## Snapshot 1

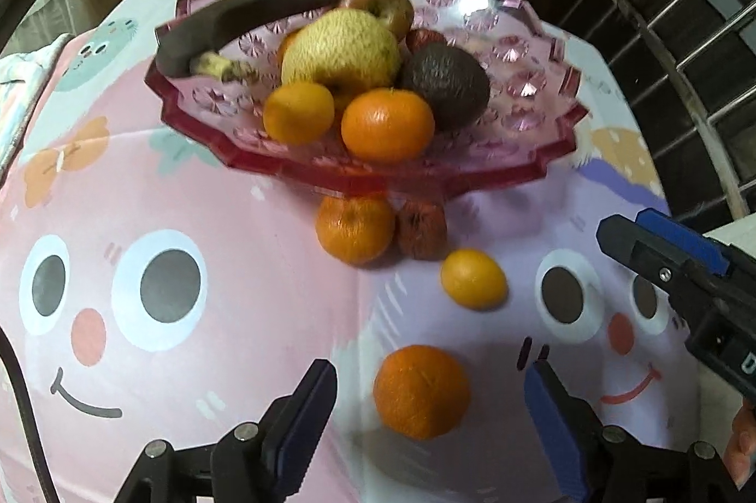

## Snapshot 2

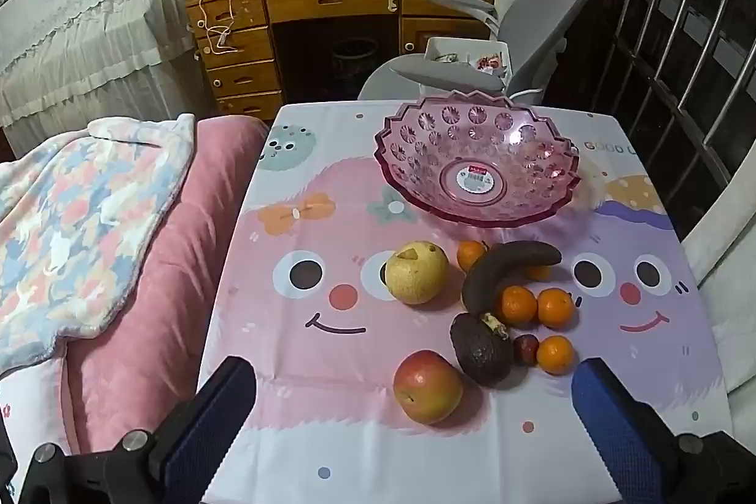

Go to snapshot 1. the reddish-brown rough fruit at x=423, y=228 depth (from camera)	168 millimetres
